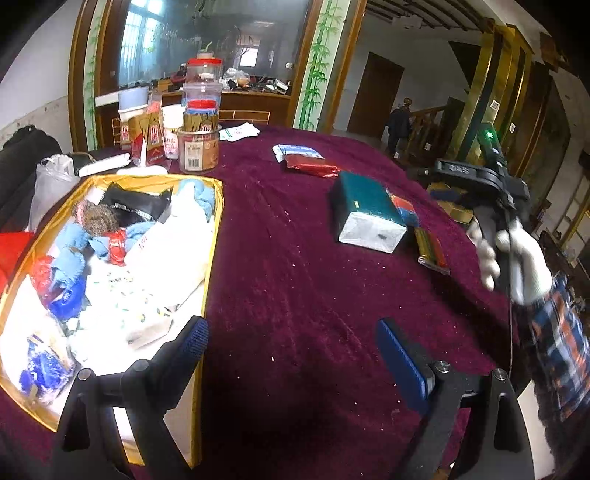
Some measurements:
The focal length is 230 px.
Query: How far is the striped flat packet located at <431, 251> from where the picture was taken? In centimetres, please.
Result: 32.4 centimetres.
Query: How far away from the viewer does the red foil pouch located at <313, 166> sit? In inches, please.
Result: 17.7 inches.
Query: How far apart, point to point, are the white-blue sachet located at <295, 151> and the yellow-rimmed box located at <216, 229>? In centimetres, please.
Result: 37.1 centimetres.
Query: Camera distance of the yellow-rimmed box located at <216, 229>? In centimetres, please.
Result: 21.8 centimetres.
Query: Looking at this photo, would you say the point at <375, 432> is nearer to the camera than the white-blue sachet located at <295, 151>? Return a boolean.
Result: True
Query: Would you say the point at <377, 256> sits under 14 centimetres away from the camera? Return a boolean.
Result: False
